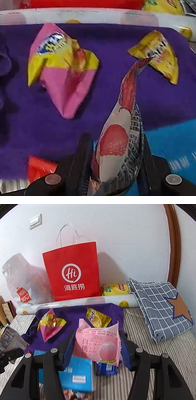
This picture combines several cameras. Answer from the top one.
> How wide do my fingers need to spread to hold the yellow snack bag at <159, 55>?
4.6 cm.
